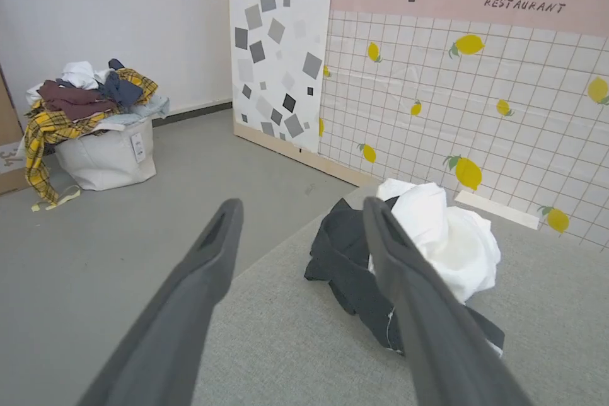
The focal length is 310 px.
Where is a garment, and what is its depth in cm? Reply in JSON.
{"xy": [80, 101], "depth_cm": 99.3}
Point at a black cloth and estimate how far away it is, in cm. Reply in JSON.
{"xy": [119, 89], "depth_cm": 107.7}
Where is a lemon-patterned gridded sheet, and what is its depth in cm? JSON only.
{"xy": [536, 117], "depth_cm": 79.5}
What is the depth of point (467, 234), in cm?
29.4
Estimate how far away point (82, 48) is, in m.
1.347
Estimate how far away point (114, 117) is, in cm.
108.1
